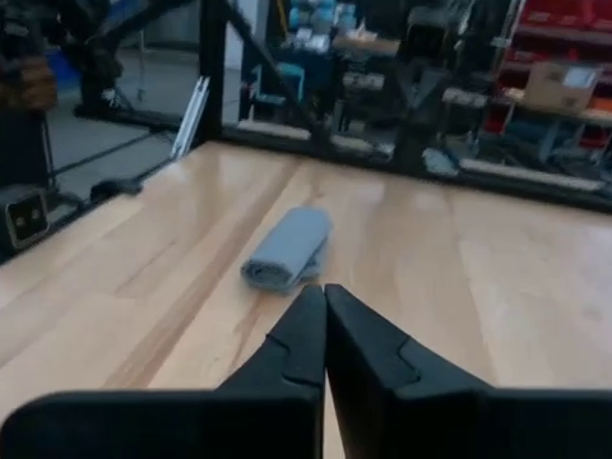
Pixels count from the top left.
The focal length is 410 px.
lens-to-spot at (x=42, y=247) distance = 0.38 m
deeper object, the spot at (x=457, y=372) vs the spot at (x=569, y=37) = the spot at (x=569, y=37)
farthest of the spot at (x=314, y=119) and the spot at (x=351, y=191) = the spot at (x=314, y=119)
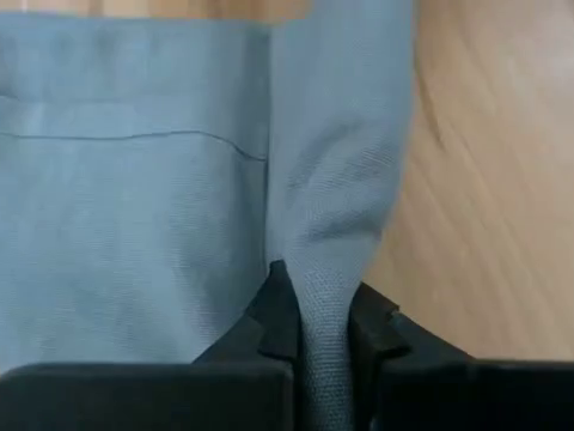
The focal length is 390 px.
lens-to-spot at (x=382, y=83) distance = 0.11 m
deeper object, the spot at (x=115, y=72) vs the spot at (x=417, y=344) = the spot at (x=115, y=72)
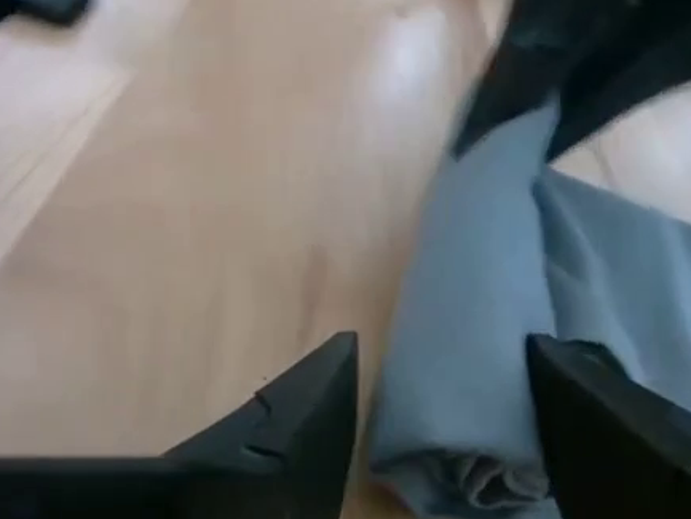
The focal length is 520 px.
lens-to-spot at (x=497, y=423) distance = 0.09 m
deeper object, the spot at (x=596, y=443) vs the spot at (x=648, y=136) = the spot at (x=648, y=136)
